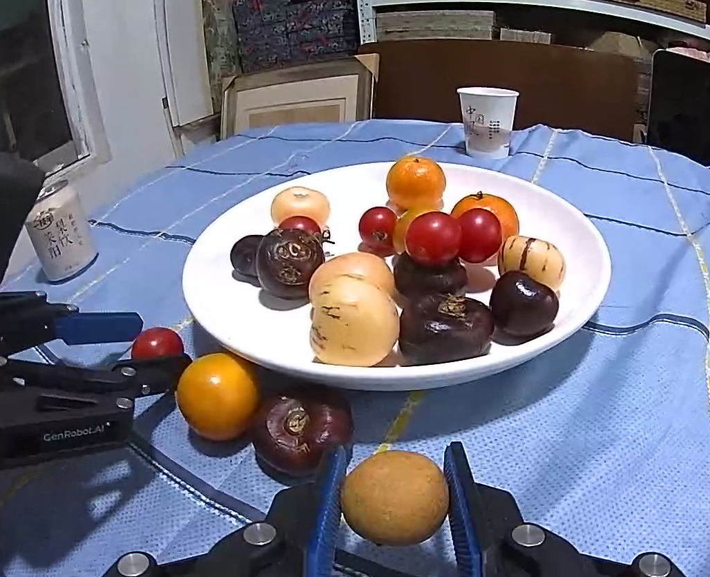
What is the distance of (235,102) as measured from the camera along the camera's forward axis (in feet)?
5.028

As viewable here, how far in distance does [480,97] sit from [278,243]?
338 mm

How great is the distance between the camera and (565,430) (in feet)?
0.519

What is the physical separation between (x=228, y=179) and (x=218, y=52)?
1.374 meters

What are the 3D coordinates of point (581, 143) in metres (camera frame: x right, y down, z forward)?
(0.314, -0.219, 0.523)

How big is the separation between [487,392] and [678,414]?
96 millimetres

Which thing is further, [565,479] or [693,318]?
[693,318]

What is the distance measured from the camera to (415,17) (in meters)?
1.215

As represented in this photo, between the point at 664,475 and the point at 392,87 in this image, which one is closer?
the point at 664,475

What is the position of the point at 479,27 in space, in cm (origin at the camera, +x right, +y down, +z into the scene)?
(36.9, -85.4, 114.3)

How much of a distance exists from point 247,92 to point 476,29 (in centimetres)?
86.1

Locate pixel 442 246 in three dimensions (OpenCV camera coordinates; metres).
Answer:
(0.043, -0.021, 0.208)

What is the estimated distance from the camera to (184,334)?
9.90 inches

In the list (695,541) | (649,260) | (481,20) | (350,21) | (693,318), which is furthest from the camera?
(350,21)

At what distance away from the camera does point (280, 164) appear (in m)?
0.547

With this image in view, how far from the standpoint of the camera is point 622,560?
0.104m

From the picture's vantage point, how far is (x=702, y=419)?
14.6 cm

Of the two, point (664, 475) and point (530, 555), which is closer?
point (530, 555)

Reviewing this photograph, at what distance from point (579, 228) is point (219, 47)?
1.753 meters

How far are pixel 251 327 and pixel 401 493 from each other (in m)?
0.153

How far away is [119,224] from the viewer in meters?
0.451

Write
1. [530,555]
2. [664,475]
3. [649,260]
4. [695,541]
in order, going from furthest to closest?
[649,260]
[664,475]
[695,541]
[530,555]

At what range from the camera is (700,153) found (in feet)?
2.861
